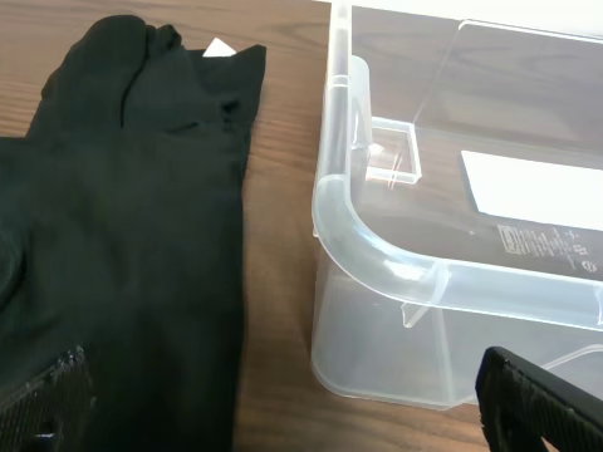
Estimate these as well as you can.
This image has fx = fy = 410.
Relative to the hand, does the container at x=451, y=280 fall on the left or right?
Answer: right
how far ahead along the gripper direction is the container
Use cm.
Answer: ~2.6 cm
